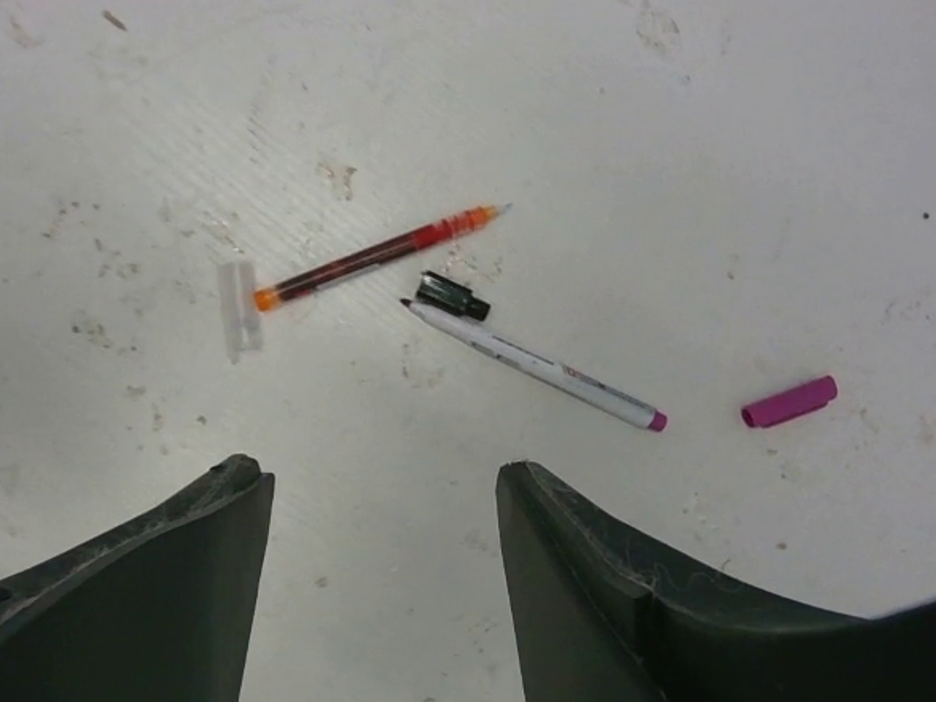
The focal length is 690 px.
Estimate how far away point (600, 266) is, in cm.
32.0
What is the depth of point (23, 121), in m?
0.31
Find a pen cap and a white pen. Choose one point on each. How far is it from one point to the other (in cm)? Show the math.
Pen cap: pixel (443, 293), depth ≈ 31.1 cm
White pen: pixel (505, 351), depth ≈ 31.3 cm
Difference in the image plane ≈ 3.8 cm
Depth difference = 31.3 - 31.1 = 0.2 cm
Straight-line distance = sqrt(difference in the image plane^2 + depth difference^2) = sqrt(3.8^2 + 0.2^2) = 3.8 cm
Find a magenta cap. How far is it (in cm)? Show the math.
Position in the image: (814, 393)
Edge pixels: (744, 421), (836, 387)
Apparent size = sqrt((836 - 744)^2 + (421 - 387)^2) = 98 px
Real size ≈ 4.6 cm
Distance = focal length * real size / apparent size = 690 * 4.6 / 98 = 32.4 cm
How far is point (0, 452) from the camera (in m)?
0.32
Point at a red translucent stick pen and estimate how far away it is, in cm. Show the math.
Position in the image: (467, 222)
Edge pixels: (255, 303), (507, 205)
Apparent size = sqrt((507 - 255)^2 + (303 - 205)^2) = 270 px
Real size ≈ 12.2 cm
Distance = focal length * real size / apparent size = 690 * 12.2 / 270 = 31.2 cm
